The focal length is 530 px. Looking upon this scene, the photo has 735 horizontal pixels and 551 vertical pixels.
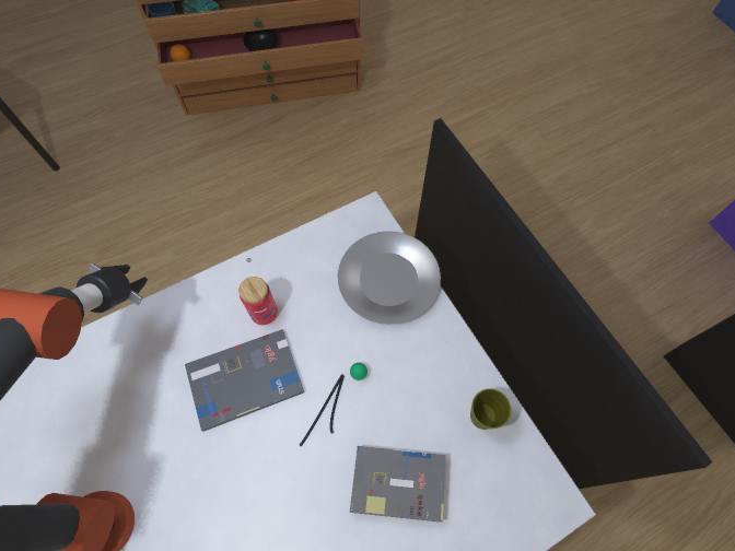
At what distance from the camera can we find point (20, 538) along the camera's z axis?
769 millimetres

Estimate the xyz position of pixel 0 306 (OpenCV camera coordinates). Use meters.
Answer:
(-0.534, 0.046, 0.792)

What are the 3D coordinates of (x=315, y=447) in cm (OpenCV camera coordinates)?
(-11.1, 37.0, 113.5)

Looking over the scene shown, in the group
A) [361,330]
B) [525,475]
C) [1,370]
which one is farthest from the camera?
[361,330]

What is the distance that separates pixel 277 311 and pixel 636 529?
1.351 metres

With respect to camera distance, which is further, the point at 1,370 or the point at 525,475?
the point at 525,475

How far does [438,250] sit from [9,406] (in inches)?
46.55

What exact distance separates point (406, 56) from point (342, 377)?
1.868 meters

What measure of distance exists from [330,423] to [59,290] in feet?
1.913

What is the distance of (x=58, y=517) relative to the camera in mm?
867

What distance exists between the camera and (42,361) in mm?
1218

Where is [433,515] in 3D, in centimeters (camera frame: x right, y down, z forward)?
(13.3, 48.0, 104.4)

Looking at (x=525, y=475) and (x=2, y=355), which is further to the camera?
(x=525, y=475)

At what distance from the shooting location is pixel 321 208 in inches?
84.75

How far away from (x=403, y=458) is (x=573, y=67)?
219.0 centimetres

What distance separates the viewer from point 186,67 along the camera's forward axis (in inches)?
75.62

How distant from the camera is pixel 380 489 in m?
1.066

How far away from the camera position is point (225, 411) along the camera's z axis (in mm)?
1152

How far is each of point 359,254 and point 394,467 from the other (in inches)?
20.27

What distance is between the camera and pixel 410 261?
1322 mm

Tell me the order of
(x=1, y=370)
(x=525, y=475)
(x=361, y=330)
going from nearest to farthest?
(x=1, y=370) < (x=525, y=475) < (x=361, y=330)

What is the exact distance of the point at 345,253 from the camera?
1.313 meters
